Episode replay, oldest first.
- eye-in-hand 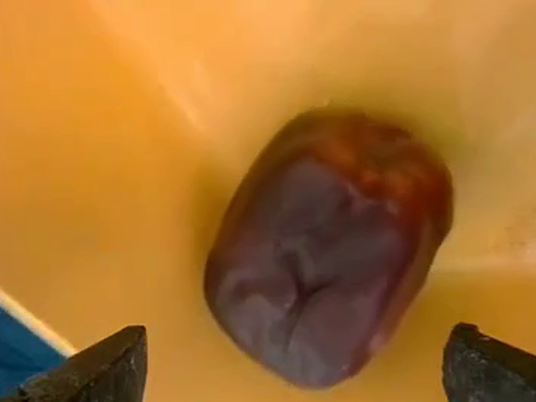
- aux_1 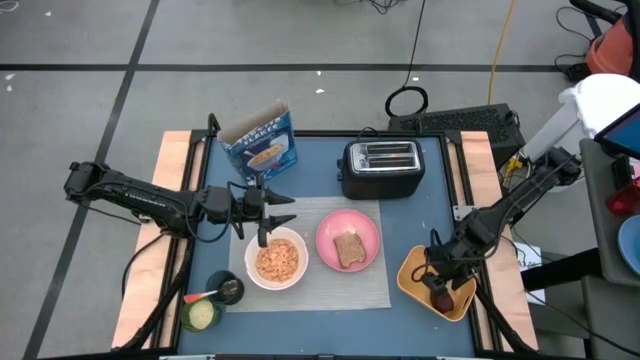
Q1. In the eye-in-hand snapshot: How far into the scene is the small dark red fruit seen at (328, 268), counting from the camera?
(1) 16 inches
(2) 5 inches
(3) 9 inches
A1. 2

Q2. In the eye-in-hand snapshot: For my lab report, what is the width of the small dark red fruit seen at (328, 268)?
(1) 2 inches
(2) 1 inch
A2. 1

